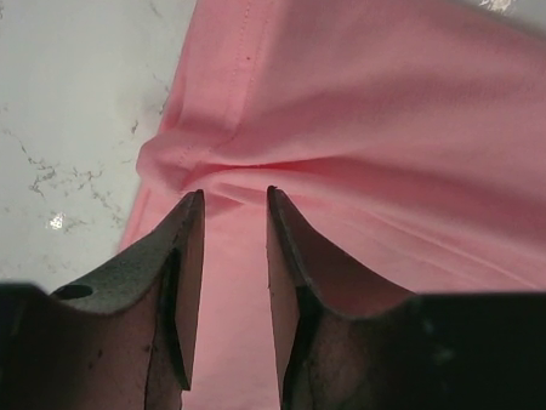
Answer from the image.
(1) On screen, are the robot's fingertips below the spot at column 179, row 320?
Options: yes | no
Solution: no
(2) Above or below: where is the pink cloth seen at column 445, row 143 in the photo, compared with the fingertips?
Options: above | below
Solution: above
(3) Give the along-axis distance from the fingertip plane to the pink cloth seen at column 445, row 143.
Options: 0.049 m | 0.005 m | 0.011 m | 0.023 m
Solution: 0.023 m
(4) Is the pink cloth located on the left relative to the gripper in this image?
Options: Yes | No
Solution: No
